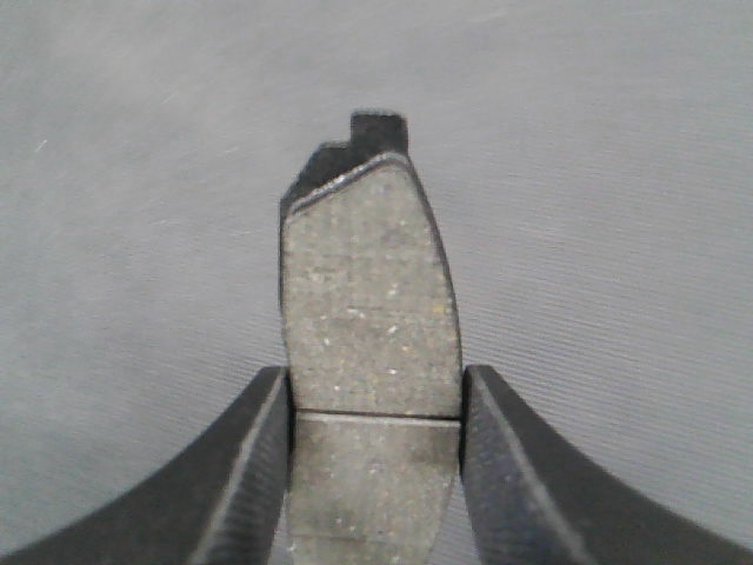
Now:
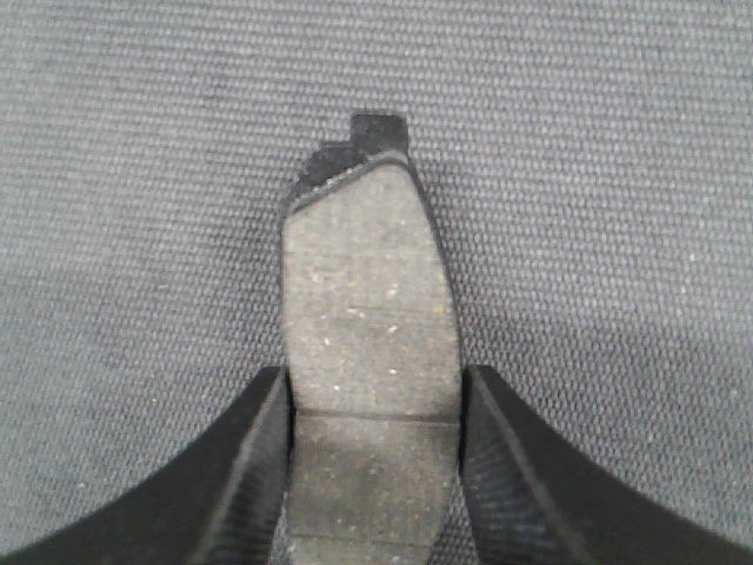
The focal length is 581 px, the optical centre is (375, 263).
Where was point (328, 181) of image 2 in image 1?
moved
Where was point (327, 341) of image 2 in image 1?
moved
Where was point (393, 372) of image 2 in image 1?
moved
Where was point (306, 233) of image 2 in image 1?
moved
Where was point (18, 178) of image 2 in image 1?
[248, 192]
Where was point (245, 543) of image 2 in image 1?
on the gripper
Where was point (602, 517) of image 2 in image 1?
on the gripper
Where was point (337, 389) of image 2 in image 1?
moved
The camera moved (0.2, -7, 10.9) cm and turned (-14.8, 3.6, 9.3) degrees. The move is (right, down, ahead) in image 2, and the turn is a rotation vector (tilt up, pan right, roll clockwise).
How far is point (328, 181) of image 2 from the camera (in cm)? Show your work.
Same point in image 1: it moved, so can't triangulate
Depth by eye ≈ 10.5 cm
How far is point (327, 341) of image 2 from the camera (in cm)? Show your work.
Same point in image 1: it moved, so can't triangulate
Depth by eye ≈ 10.9 cm
